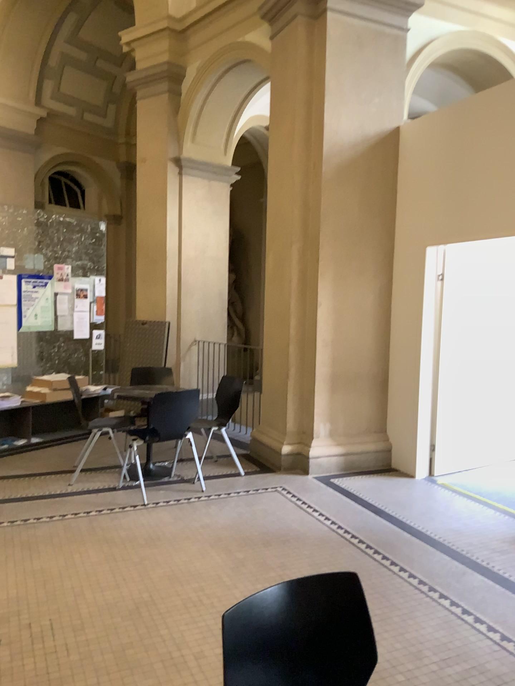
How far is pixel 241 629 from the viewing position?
1.27 meters

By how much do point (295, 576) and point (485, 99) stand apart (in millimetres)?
3594

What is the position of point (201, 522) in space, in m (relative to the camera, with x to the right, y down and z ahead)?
(-0.38, 1.21, 3.79)

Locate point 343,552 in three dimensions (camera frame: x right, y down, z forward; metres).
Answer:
(0.51, 1.26, 3.41)

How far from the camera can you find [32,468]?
472cm

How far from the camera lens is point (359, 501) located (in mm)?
4285

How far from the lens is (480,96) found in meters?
4.28

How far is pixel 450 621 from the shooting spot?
2674mm

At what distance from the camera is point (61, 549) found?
10.9 ft

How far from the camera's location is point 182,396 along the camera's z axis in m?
4.22

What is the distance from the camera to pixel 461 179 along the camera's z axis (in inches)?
175

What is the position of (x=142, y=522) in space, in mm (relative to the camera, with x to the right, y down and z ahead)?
(-766, 1195, 3748)

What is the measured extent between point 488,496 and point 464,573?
1275 millimetres

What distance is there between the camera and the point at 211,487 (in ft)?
14.8

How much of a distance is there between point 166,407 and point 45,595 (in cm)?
164

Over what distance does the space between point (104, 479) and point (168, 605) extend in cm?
198
